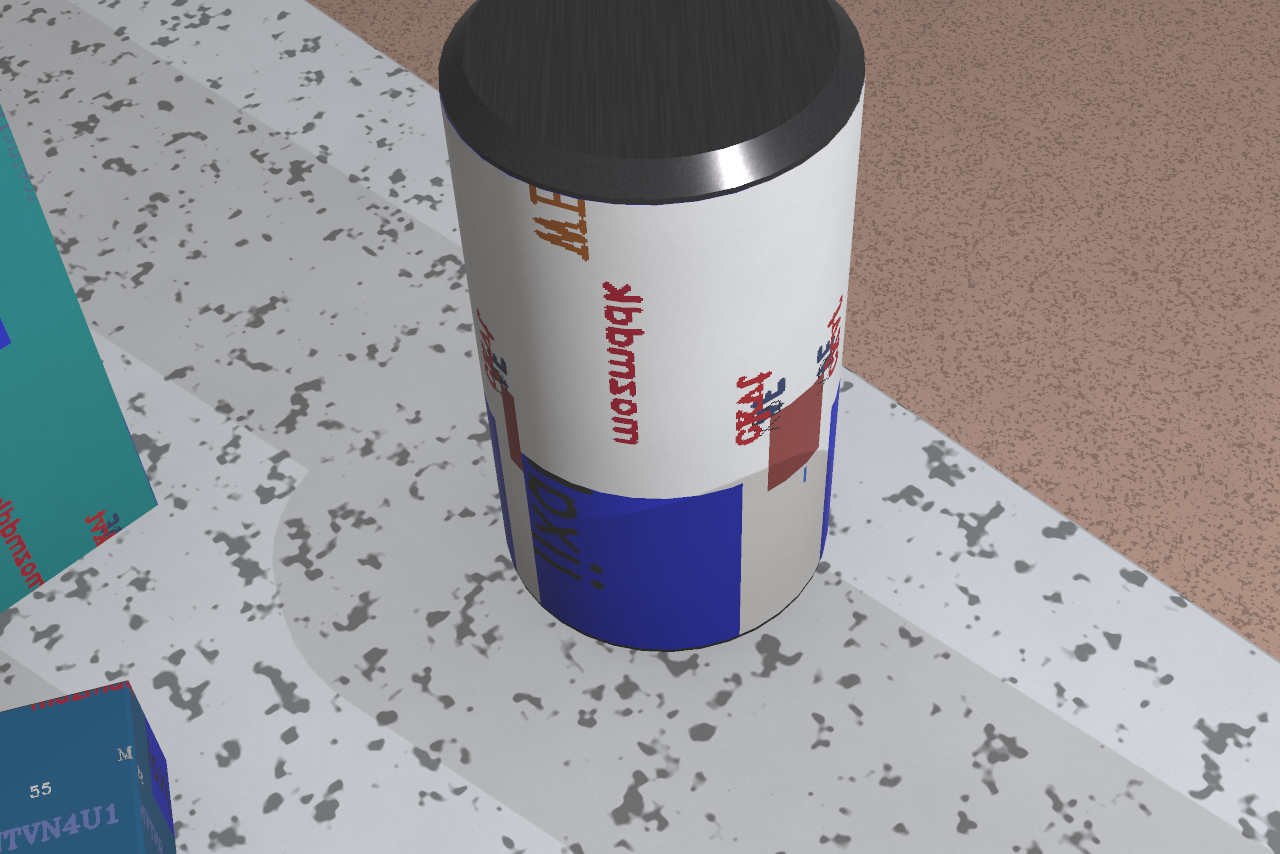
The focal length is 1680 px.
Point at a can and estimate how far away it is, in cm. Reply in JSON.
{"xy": [658, 296], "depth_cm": 25.2}
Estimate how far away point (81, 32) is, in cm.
47.2
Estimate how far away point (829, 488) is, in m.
0.324
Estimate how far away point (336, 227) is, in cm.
41.4
